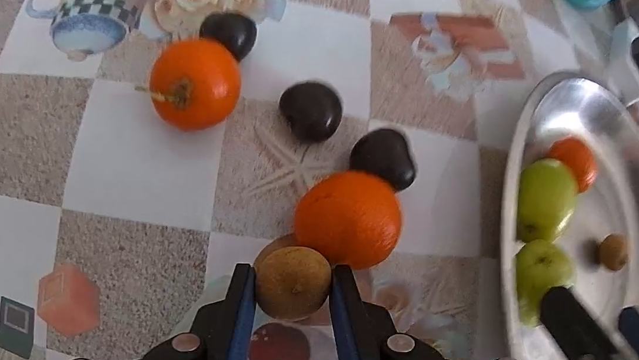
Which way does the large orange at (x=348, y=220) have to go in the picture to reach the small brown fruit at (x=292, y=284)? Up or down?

down

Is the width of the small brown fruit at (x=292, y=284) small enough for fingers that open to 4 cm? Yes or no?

yes

